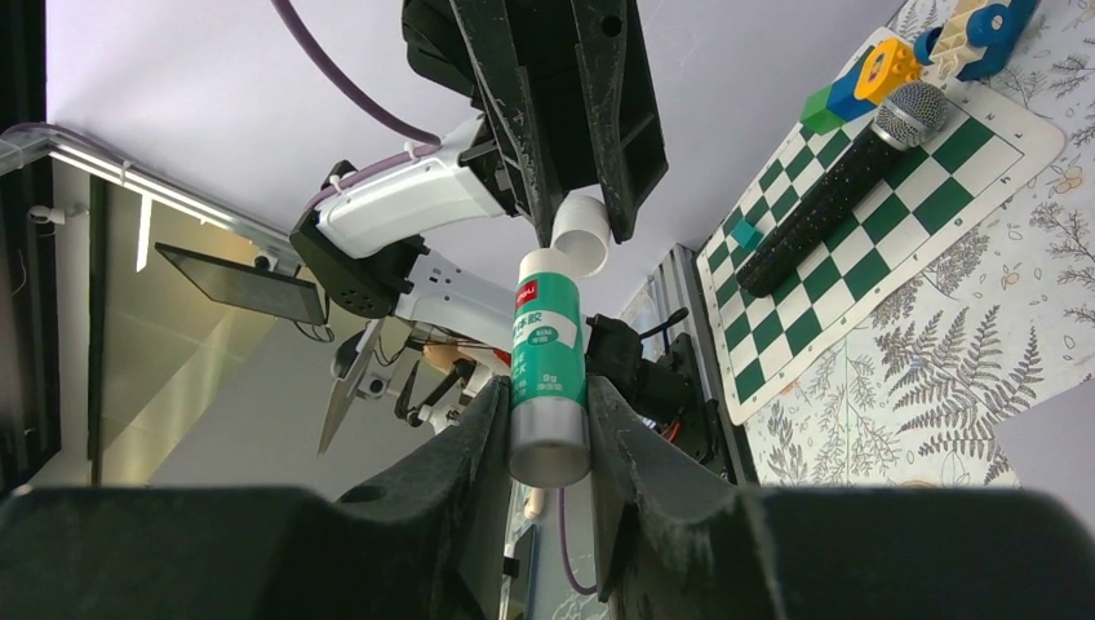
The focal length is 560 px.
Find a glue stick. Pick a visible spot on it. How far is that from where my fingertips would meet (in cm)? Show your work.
Where the fingertips would meet: at (549, 385), depth ~ 14.9 cm
Glue stick: at (549, 435), depth ~ 12.0 cm
Forward = object depth - fingertip depth = 12.0 - 14.9 = -2.9 cm
Right of the fingertips ~ 0.0 cm
Down from the fingertips ~ 0.7 cm
Total distance = sqrt(forward**2 + right**2 + down**2) = sqrt((-2.9)**2 + 0.0**2 + 0.7**2) = 3.0 cm
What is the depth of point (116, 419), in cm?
373.0
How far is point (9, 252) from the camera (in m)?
2.51
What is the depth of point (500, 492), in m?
0.11
